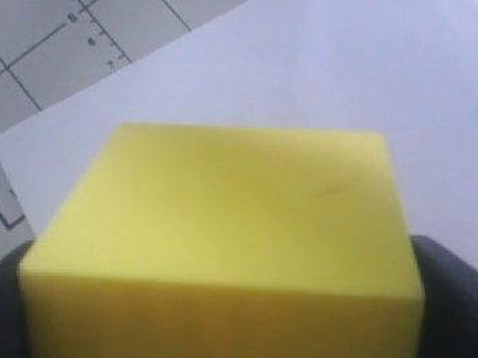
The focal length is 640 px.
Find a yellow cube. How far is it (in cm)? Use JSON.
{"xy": [240, 218], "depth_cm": 11.2}
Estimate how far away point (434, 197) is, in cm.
17.9
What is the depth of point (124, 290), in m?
0.099
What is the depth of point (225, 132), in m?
0.143
